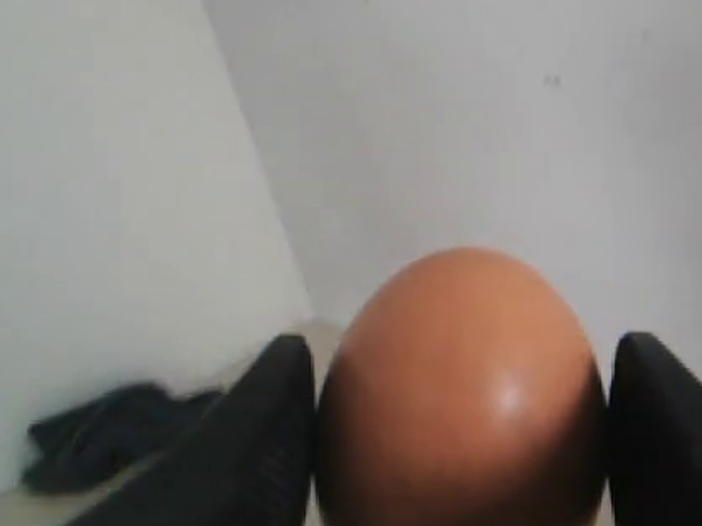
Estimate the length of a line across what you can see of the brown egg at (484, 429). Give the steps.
Physical span ≈ 3.7 cm
Opposite edges: (319, 429), (600, 429)
Apparent span = 600 − 319 = 281 px
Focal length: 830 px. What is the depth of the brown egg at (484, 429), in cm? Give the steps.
Depth = focal length × physical span / apparent span = 830 × 3.7 / 281 = 10.9 cm
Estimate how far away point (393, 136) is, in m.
0.812
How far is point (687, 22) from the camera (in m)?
0.534
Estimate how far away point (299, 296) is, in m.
1.123
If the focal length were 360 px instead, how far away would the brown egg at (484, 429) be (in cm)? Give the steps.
Depth = focal length × physical span / apparent span = 360 × 3.7 / 281 = 4.7 cm
